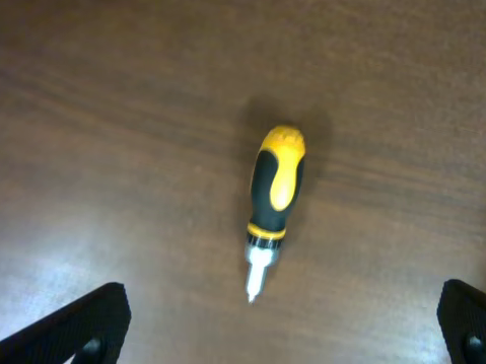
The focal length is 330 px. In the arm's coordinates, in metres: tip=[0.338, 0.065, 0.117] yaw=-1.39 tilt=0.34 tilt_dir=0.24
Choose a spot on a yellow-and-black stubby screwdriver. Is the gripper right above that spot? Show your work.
Yellow-and-black stubby screwdriver: at (277, 177)
Where the gripper would land: (288, 217)
Error right in the picture ≈ -0.006 m
Error up in the picture ≈ 0.025 m
Picture right, in the arm's axes = (cos(yaw), sin(yaw)) = (cos(-1.39), sin(-1.39)) = (0.180, -0.984)
Picture up, in the arm's axes = (-sin(yaw), cos(yaw)) = (0.984, 0.180)
Move = error right * picture right + error up * picture up = -0.006 * (0.180, -0.984) + 0.025 * (0.984, 0.180) = (0.024, 0.010) m
Target = tip + move = (0.338, 0.065) + (0.024, 0.010) = (0.362, 0.075) m
Length of the move = sqrt(0.024^2 + 0.010^2) = 0.026 m
Lined up (within 0.02 m)? 0.026 >= 0.02, so no
